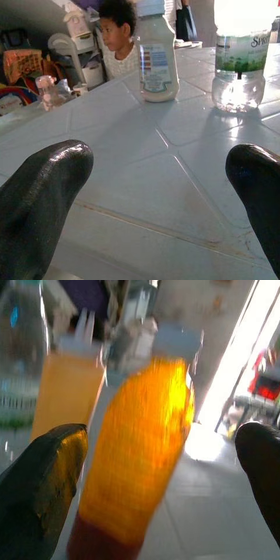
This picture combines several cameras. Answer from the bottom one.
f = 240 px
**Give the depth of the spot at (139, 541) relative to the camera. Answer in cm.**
Somewhere near 14.4 cm.

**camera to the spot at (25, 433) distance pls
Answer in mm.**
Depth: 236 mm.

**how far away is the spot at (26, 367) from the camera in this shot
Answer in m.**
Close to 0.217 m.

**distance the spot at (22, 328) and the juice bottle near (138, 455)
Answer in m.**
They're about 0.169 m apart.

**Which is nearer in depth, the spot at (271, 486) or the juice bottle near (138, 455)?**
Closer: the spot at (271, 486)

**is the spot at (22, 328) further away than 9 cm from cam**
Yes

